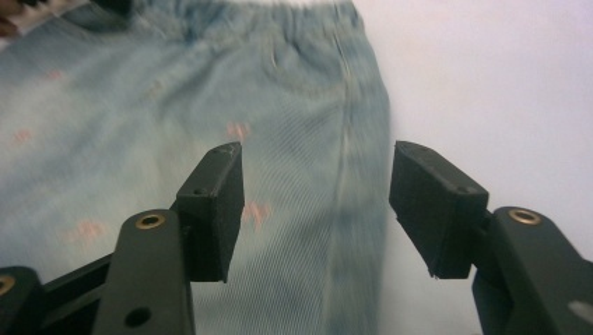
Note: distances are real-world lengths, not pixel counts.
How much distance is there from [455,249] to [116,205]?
0.19m

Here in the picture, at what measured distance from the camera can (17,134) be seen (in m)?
0.24

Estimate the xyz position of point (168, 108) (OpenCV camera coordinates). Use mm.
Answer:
(-99, -47, 236)

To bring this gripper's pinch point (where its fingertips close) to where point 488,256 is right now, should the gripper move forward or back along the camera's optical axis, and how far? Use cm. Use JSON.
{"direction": "back", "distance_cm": 4.4}

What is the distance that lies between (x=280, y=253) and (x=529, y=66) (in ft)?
0.76

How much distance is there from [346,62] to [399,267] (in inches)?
6.48

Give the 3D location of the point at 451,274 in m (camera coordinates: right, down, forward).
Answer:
(0.040, 0.027, 0.078)

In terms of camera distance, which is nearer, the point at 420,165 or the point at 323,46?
the point at 420,165

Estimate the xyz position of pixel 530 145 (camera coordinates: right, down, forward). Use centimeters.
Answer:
(14.0, -1.3, 17.9)

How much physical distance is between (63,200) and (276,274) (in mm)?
151

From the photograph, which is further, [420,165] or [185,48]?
[185,48]

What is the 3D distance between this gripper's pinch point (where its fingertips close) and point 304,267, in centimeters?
5.4

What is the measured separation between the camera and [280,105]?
0.22 metres

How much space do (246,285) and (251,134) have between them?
10.4 cm

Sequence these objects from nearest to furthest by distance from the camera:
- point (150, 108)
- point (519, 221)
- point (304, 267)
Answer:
point (519, 221), point (304, 267), point (150, 108)

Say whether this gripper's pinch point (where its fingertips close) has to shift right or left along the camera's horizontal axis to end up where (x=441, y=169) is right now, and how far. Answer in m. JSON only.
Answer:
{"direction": "right", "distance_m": 0.031}

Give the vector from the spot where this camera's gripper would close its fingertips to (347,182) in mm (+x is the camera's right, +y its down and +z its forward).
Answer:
(21, 0, 62)

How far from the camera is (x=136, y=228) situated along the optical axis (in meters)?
0.07

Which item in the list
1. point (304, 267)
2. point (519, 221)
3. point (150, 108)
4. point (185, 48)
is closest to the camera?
point (519, 221)

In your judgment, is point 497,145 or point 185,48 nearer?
point 497,145

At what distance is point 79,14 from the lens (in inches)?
12.02

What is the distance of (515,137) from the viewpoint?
185 mm

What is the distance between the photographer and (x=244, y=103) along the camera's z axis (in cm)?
23.1

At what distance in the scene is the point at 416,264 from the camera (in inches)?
5.60

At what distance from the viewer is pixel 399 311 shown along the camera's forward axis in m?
0.13

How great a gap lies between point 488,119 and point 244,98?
17.2 cm

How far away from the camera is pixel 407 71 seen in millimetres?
245
